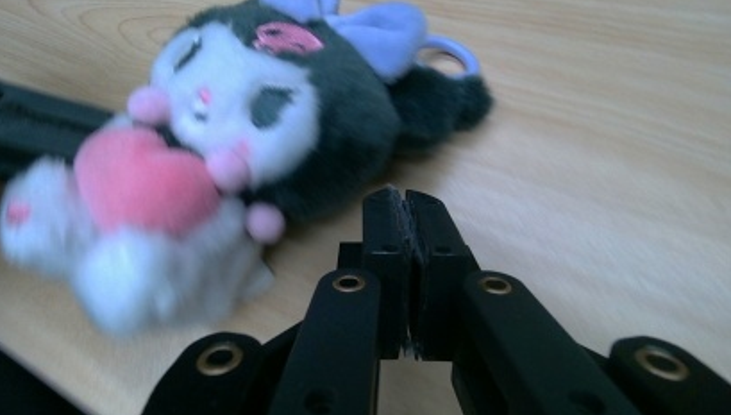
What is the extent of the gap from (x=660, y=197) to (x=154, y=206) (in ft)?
0.451

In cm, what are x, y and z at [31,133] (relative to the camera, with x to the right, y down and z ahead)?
(-9.1, -2.0, 10.5)

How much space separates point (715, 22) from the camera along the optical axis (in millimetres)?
138

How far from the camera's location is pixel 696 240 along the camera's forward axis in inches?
4.24

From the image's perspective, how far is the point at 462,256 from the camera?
7.3cm

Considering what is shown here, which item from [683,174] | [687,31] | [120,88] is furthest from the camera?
[120,88]

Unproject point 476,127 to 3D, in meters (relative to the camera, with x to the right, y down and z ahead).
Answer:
(0.039, -0.028, 0.136)

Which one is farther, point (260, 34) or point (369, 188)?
point (369, 188)

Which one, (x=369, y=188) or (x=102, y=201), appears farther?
(x=369, y=188)

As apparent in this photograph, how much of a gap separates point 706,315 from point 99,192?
0.493ft

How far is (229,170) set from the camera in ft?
0.304

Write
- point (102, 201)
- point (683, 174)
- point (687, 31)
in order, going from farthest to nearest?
point (687, 31) > point (683, 174) > point (102, 201)

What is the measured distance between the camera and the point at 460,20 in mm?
159

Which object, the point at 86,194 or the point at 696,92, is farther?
the point at 696,92

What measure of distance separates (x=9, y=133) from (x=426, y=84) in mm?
117

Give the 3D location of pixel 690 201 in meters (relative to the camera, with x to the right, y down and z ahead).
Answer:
(0.095, -0.002, 0.113)

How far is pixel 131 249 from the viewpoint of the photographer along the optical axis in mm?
82

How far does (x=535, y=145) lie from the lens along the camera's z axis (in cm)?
12.9

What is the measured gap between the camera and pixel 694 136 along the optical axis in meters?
0.121

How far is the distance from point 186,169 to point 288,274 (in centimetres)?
4.9

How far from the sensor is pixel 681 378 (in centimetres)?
5.2

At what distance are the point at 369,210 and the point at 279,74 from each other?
0.035 meters

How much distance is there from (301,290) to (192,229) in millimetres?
42
